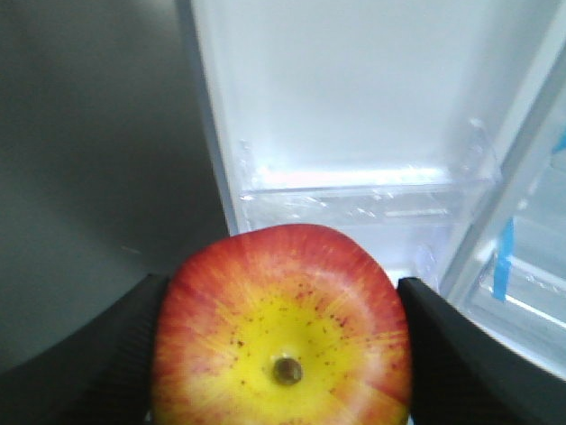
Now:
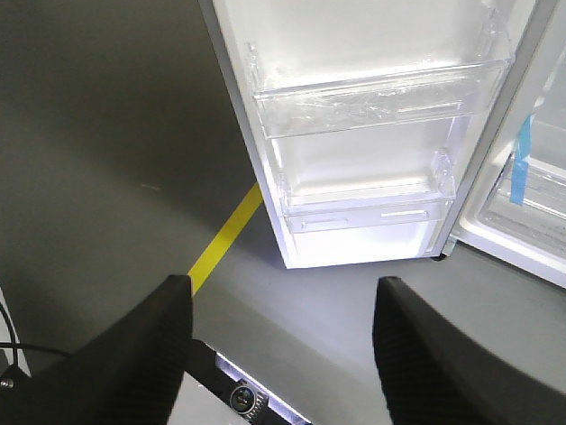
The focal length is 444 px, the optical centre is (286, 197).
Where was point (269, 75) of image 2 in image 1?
[259, 171]
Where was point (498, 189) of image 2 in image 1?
[481, 285]
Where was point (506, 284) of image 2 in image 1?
hidden
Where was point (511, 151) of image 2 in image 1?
[494, 249]
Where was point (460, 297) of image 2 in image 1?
hidden
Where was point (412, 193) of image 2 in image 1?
hidden
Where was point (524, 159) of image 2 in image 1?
[507, 258]
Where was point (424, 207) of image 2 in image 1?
hidden
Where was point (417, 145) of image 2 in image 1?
[402, 241]
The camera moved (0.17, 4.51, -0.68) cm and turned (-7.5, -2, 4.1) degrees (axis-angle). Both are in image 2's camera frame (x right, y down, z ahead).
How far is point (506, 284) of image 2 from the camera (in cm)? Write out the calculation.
Match in image 1: hidden, so can't triangulate
Depth by eye ≈ 108.4 cm
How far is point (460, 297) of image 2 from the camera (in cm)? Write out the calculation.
Match in image 1: hidden, so can't triangulate
Depth by eye ≈ 108.6 cm
